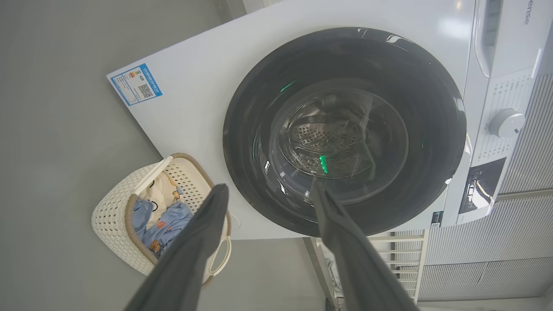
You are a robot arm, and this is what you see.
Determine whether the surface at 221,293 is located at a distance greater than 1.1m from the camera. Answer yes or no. no
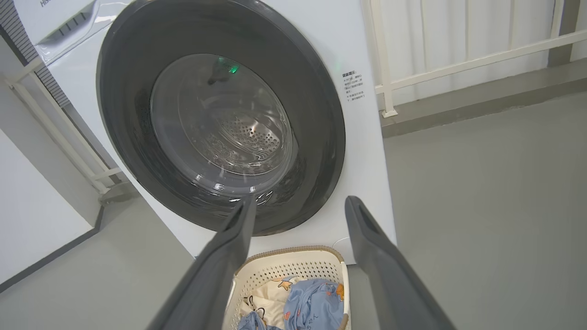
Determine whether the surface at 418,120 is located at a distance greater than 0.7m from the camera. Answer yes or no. yes
